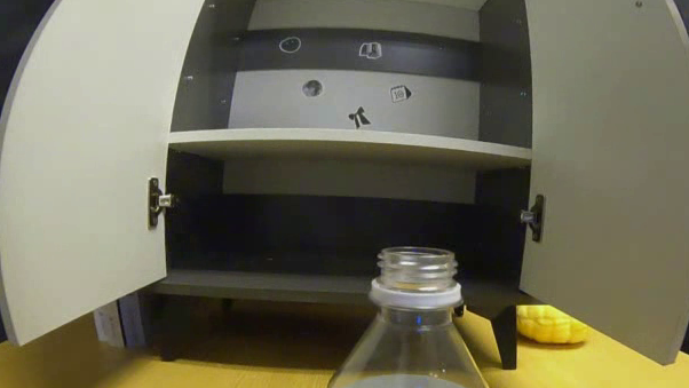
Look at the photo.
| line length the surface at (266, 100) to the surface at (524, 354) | 69.5 centimetres |
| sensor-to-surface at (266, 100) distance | 69.7 centimetres |
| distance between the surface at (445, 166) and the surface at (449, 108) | 18.9 centimetres |
